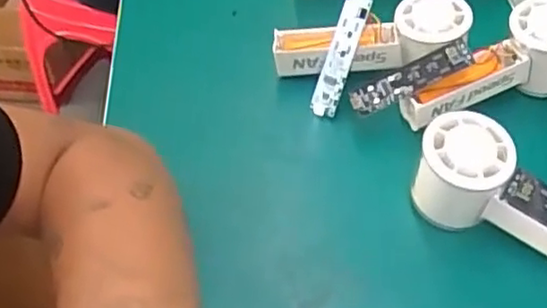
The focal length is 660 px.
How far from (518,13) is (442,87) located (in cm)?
8.9

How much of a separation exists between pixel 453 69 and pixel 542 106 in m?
0.094

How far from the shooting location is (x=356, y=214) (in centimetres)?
43.8

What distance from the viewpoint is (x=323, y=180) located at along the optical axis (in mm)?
459

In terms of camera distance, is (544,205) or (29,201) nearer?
(544,205)

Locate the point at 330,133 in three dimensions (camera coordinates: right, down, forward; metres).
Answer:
(0.042, -0.015, 0.481)

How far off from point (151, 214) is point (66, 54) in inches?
54.81

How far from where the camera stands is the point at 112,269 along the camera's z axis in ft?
0.934

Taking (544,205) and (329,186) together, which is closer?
(544,205)

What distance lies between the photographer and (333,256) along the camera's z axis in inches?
16.63

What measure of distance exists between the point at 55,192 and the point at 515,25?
0.334 m

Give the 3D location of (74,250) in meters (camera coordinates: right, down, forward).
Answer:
(-0.085, 0.041, 0.305)

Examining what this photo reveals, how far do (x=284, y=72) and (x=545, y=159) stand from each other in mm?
214

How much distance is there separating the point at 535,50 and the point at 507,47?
21mm

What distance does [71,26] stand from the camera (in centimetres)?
118.9

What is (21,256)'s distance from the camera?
1.127 meters

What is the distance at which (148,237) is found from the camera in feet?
0.995

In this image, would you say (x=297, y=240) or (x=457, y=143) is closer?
(x=457, y=143)

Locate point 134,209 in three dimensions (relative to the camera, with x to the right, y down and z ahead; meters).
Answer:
(-0.063, 0.025, 0.319)

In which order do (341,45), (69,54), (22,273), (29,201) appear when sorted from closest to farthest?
1. (341,45)
2. (29,201)
3. (22,273)
4. (69,54)

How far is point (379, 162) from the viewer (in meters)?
0.453

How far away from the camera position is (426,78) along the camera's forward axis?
45.6 centimetres

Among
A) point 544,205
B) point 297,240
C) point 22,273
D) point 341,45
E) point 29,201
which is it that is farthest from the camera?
point 22,273
